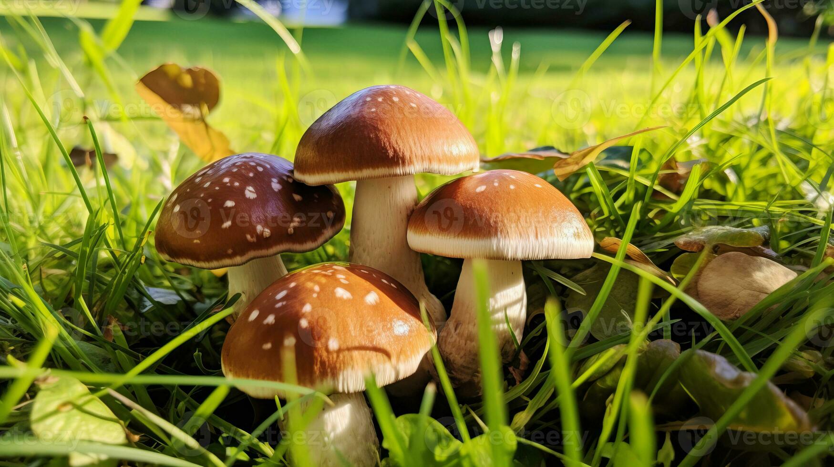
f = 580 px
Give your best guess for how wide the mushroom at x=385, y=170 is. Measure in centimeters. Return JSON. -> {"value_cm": 7}
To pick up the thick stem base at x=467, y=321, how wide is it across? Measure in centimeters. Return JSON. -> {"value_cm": 3}
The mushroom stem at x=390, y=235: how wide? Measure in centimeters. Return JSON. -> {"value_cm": 3}
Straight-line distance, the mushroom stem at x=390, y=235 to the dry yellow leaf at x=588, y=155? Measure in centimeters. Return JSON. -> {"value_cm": 10}
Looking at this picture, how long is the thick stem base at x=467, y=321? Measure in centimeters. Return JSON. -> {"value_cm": 6}
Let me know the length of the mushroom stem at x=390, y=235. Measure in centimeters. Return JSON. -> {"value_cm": 8}
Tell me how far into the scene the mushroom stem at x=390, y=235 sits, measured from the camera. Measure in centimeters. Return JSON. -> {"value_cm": 27}
